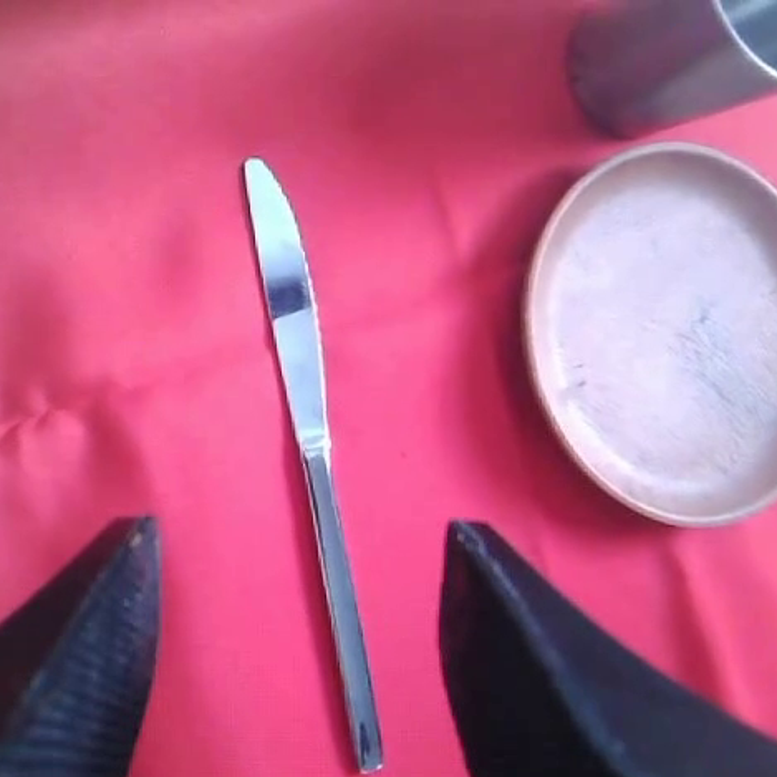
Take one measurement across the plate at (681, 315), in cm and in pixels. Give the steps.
Real size ~ 14.8 cm
Edges: (680, 144), (680, 524)
Size in the image = 524 - 144 = 380 px
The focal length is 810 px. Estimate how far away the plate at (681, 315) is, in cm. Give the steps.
Depth = focal length * real size / size in the image = 810 * 14.8 / 380 = 31.5 cm
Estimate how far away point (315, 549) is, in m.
0.28
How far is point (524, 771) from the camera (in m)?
0.09
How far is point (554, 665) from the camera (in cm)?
8.0
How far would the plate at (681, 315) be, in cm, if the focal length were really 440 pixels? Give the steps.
Depth = focal length * real size / size in the image = 440 * 14.8 / 380 = 17.1 cm
